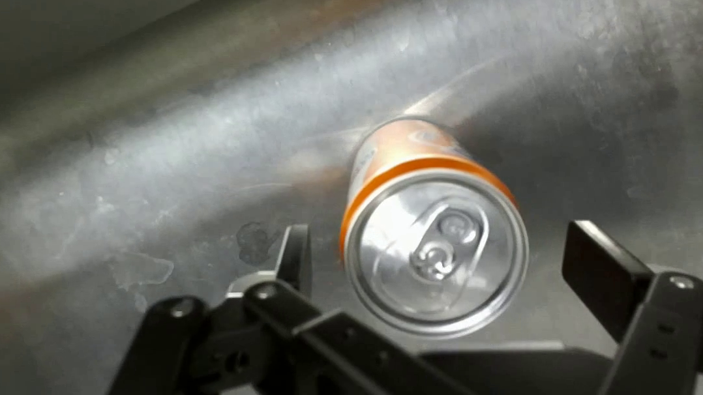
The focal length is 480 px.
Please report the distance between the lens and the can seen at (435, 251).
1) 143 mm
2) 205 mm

1

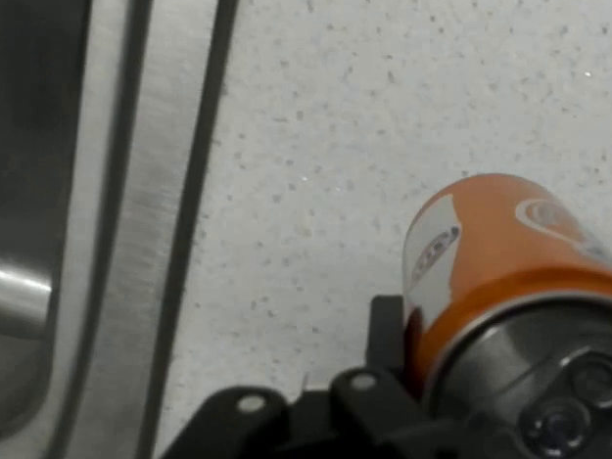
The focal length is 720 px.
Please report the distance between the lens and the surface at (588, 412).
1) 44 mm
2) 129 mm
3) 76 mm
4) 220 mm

2

